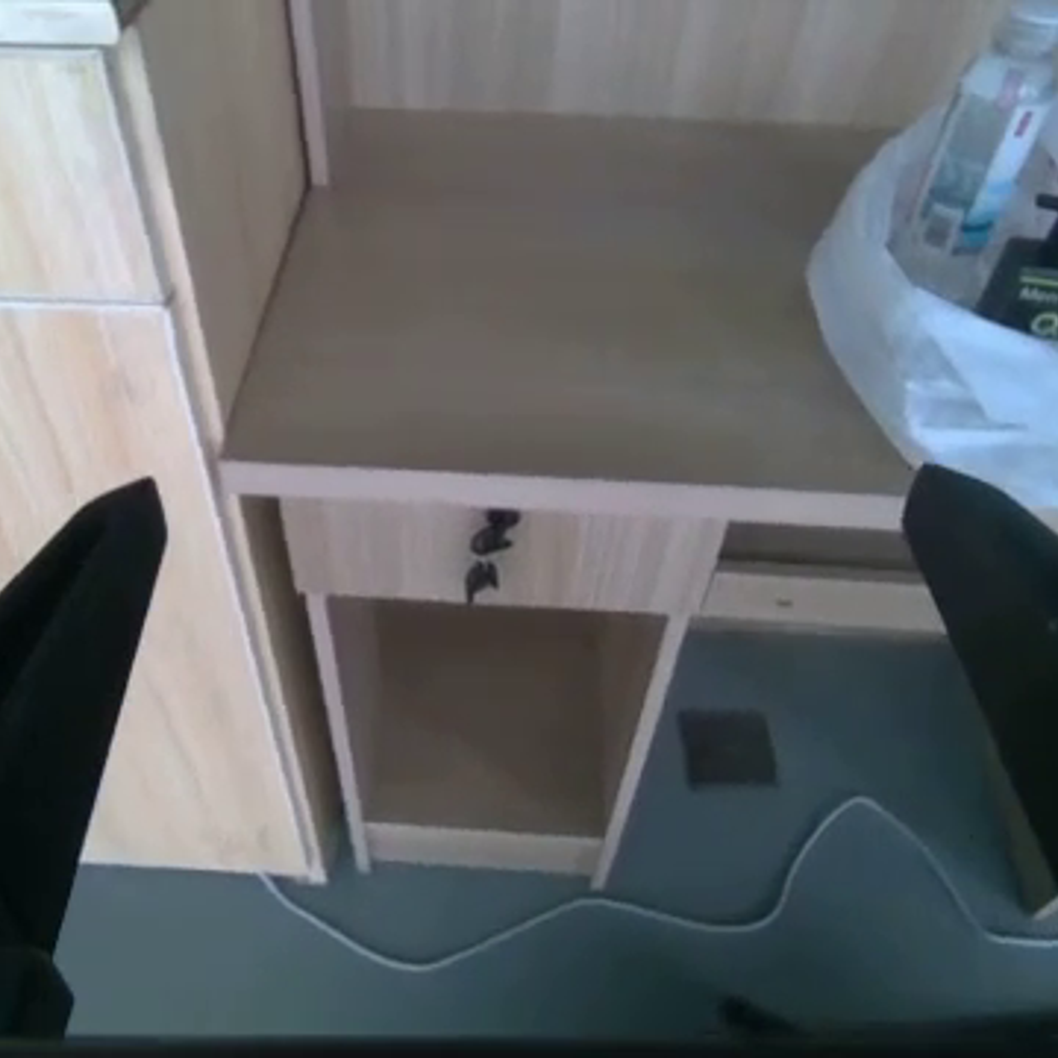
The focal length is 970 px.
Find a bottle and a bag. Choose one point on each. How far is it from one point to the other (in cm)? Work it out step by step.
Bottle: at (1000, 104), depth ≈ 54.2 cm
Bag: at (1044, 415), depth ≈ 46.8 cm
Difference across the image ≈ 18.5 cm
Depth difference = 54.2 - 46.8 = 7.4 cm
Total distance = √(difference across the image² + depth difference²) = √(18.5² + 7.4²) = 19.9 cm
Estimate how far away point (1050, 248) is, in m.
0.52
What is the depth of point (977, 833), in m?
1.02
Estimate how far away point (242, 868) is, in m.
0.92
